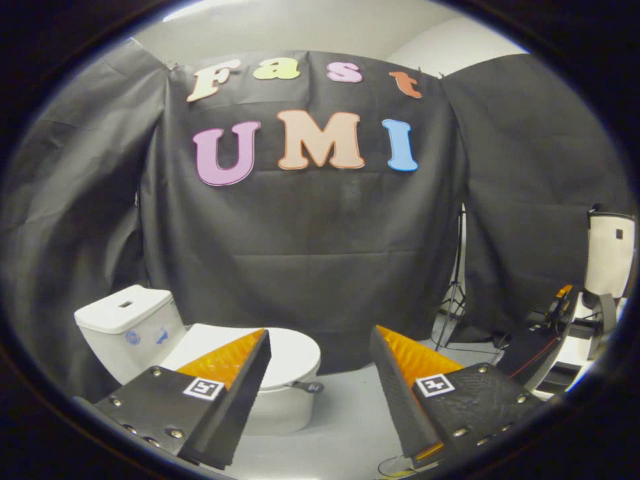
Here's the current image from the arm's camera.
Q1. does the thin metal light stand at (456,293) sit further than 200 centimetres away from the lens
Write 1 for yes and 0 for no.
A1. 0

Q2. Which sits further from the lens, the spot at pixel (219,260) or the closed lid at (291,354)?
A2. spot at pixel (219,260)

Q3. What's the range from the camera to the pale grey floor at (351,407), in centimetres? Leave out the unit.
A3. 54.6

